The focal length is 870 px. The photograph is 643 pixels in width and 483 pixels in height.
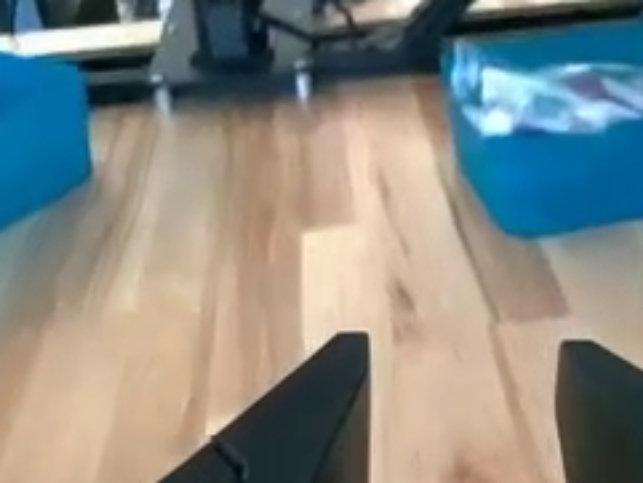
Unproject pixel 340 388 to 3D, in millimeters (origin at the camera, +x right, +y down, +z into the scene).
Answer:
(2, 15, 88)

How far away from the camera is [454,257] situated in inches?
18.44

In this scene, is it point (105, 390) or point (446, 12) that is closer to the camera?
point (105, 390)

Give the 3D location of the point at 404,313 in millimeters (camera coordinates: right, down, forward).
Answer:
(42, 36, 433)

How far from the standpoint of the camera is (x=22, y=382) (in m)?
0.422

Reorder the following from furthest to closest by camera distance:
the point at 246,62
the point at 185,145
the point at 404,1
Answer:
the point at 404,1 → the point at 246,62 → the point at 185,145

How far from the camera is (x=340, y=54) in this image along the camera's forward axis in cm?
66.4

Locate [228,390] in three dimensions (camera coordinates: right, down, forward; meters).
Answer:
(-0.042, 0.069, 0.402)

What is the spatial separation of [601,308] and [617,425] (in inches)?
13.96

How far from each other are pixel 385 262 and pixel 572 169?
4.38 inches

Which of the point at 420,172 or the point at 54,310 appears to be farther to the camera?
the point at 420,172

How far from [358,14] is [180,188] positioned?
26.7 cm

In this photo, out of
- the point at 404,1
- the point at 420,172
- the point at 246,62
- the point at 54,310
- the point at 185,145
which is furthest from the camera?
the point at 404,1

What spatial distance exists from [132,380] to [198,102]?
1.016 feet

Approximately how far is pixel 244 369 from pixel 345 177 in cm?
17.9

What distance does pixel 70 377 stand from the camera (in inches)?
16.61

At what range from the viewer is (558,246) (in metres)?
0.464

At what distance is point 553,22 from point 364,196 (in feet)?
0.911

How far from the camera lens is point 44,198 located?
55.7 centimetres

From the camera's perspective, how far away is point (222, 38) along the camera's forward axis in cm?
65.7

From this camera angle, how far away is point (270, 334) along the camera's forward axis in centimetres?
43.1

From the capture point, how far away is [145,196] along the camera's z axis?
0.559m

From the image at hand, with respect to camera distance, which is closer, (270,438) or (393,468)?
(270,438)
